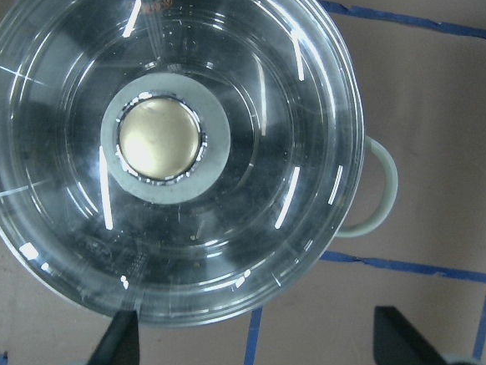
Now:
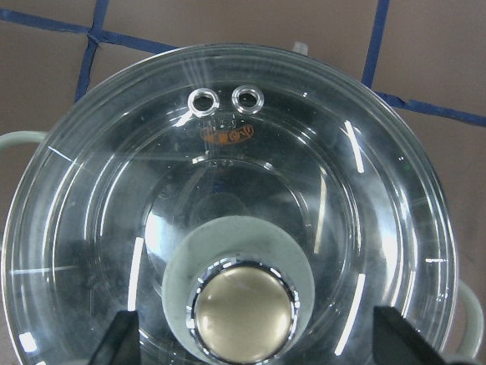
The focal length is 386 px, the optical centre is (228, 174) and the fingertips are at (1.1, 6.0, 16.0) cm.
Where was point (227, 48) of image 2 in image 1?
out of view
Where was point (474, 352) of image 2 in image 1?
[380, 220]
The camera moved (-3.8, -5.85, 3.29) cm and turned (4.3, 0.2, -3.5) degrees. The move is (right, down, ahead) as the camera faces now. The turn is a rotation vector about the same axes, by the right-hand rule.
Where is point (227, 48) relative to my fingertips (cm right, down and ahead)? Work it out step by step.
Match in image 1: out of view, so can't triangulate
Estimated depth ~ 19.9 cm
Right of the camera = (x - centre x) * depth / focal length = (227 - 228) * 19.9 / 386 = -0.1 cm
Down from the camera = (y - centre y) * depth / focal length = (48 - 174) * 19.9 / 386 = -6.5 cm
Offset = (right, down, depth) - fingertips = (-0.1, -6.5, 19.9) - (1.1, 6.0, 16.0) = (-1.2, -12.5, 3.9) cm
Between the fingers? no
